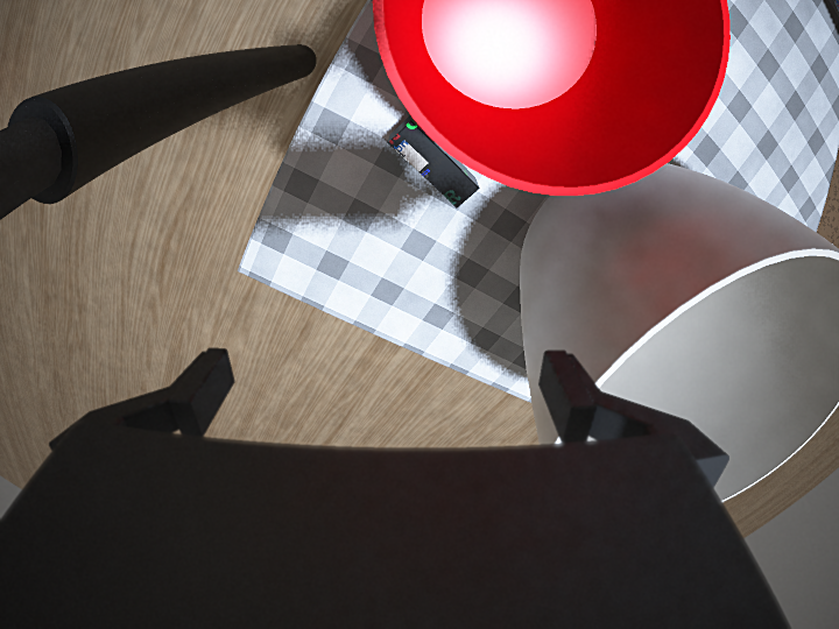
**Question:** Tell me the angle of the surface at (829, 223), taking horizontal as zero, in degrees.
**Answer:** 90

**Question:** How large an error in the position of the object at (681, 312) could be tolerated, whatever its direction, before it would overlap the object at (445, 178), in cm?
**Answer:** 5

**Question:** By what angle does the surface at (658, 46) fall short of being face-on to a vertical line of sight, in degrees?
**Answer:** 83

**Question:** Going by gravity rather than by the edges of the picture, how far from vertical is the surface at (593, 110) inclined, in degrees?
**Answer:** 11

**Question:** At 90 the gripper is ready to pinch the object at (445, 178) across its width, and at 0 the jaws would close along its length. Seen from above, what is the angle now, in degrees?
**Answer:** 45

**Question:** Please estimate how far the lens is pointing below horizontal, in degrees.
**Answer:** 54

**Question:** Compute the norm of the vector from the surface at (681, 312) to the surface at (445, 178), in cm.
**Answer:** 16

